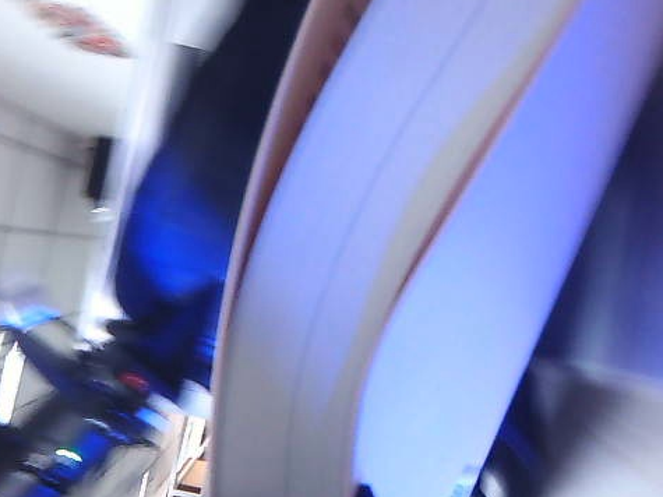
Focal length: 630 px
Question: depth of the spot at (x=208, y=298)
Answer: The spot at (x=208, y=298) is at a depth of 42.8 cm.

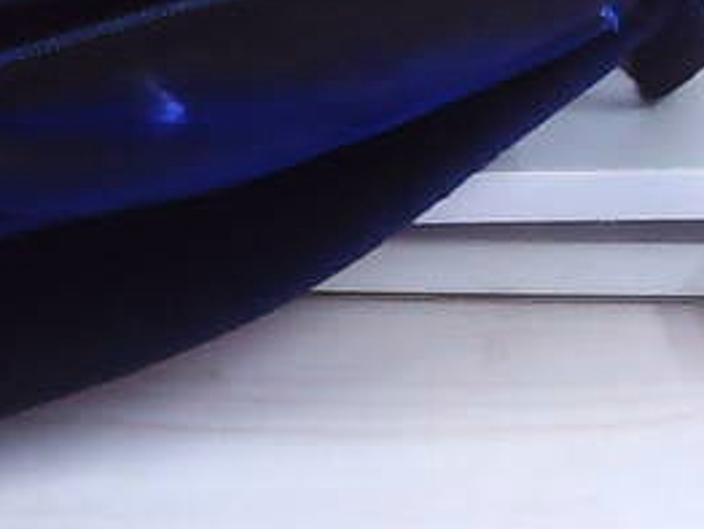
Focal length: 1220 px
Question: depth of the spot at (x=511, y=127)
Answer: The spot at (x=511, y=127) is at a depth of 28.5 cm.

